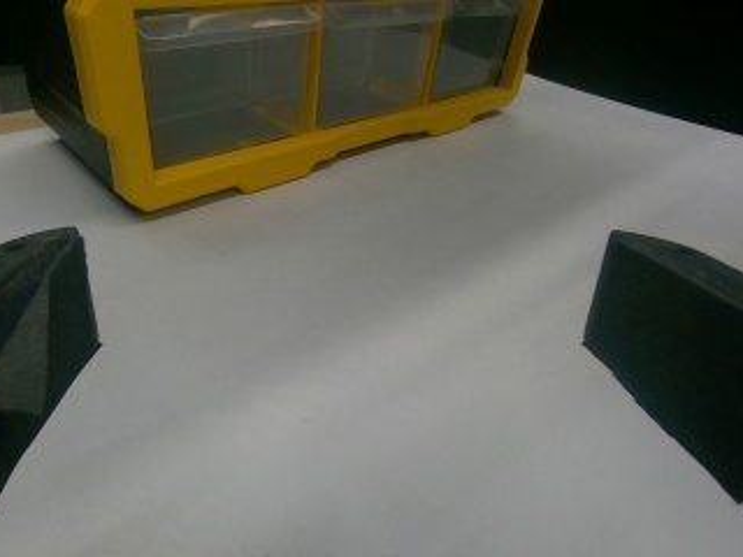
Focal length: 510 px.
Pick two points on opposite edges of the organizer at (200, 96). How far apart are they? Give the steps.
Real size ≈ 39.1 cm
Edge pixels: (35, 105), (502, 105)
Size in pixels = 502 - 35 = 467 px
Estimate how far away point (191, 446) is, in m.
0.177
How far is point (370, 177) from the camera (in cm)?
36.2
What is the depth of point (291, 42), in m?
0.300
